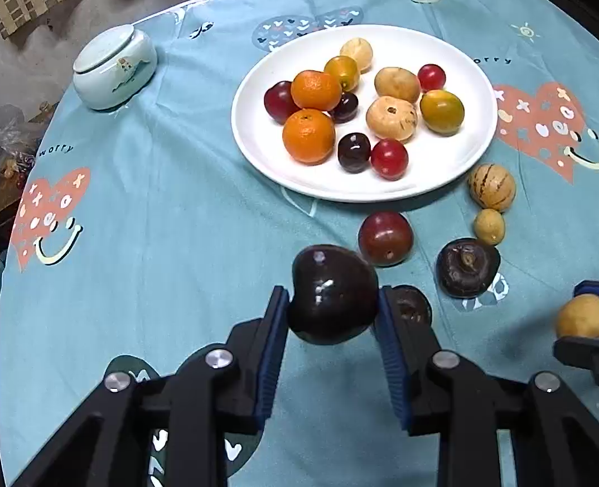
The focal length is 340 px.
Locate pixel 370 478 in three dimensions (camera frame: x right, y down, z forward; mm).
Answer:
(41, 155, 182)

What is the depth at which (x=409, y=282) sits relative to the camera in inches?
9.42

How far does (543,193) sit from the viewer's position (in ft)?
0.81

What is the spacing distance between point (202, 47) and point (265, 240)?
0.35 metres

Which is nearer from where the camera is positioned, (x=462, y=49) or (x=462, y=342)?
(x=462, y=342)

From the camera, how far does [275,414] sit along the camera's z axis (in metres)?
0.21

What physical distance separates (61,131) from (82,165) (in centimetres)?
12.2

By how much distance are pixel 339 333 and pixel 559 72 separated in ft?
1.42

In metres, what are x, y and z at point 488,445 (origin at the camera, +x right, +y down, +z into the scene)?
(0.034, 0.040, 0.050)

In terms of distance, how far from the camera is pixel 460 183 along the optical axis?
26.4 cm

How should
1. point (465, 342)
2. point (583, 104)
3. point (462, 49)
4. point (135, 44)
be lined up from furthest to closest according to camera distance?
point (135, 44), point (462, 49), point (583, 104), point (465, 342)

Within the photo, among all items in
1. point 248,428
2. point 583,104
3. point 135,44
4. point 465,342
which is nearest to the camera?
point 248,428

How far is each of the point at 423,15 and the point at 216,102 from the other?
1.053 feet

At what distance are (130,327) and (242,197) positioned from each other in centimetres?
15.0

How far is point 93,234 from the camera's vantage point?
31.2cm

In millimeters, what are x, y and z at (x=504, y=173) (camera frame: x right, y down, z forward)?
(155, -51, 223)

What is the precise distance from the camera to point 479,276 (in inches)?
8.35

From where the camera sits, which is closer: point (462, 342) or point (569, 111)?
point (462, 342)

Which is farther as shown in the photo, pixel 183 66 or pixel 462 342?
pixel 183 66

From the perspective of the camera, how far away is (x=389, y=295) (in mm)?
111

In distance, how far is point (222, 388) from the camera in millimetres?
76

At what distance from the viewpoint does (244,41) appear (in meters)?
0.43

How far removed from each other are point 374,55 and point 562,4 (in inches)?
42.49
